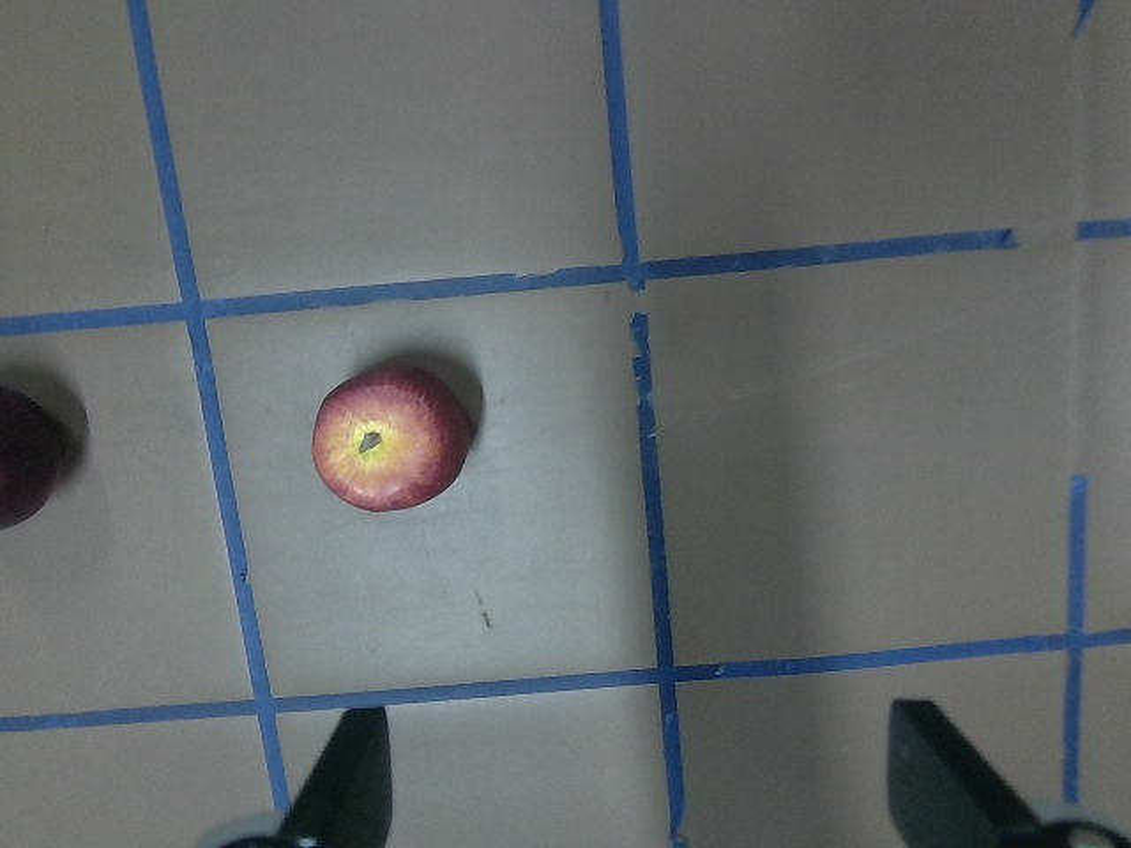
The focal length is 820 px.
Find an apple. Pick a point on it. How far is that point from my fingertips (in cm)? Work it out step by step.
Where the fingertips would meet: pixel (633, 721), depth ≈ 16.0 cm
Apple: pixel (391, 442), depth ≈ 39.8 cm
Forward = object depth − fingertip depth = 39.8 − 16.0 = 23.8 cm
Right of the fingertips ≈ -9.9 cm
Down from the fingertips ≈ -5.0 cm
Total distance = √(forward² + right² + down²) = √(23.8² + (-9.9)² + (-5.0)²) = 26.3 cm
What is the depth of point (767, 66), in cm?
40.9
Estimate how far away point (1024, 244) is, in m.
0.426
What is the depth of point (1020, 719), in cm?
48.7
